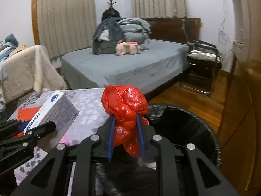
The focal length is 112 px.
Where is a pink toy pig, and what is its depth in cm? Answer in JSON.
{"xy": [128, 48], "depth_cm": 125.6}
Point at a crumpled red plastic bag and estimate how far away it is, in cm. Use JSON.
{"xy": [125, 108], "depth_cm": 11.2}
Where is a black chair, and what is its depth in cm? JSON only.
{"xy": [204, 61], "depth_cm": 106.6}
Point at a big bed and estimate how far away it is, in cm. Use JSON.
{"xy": [134, 64], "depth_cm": 96.3}
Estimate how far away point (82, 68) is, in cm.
104.2
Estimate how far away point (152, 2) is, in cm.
201.0
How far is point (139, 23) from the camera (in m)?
1.319
